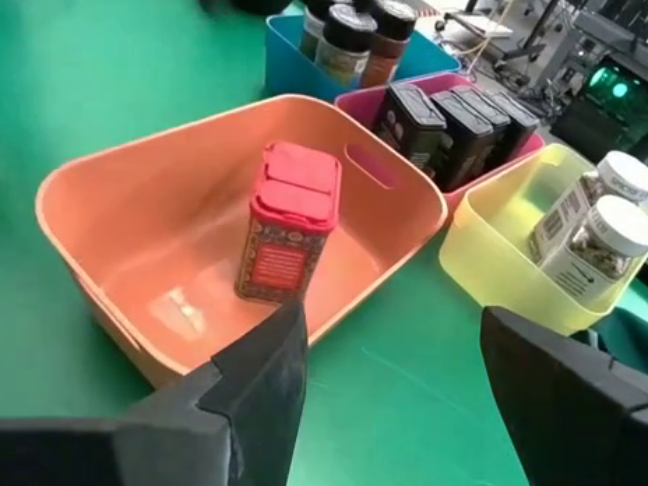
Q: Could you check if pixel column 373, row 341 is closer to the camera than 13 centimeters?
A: Nope.
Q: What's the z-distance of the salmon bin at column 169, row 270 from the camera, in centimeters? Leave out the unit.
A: 29.7
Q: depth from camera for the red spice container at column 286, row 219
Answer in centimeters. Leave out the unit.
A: 24.6
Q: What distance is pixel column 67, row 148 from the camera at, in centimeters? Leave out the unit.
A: 34.8
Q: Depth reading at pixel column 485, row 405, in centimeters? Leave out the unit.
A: 29.3
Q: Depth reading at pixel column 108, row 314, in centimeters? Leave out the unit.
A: 19.2
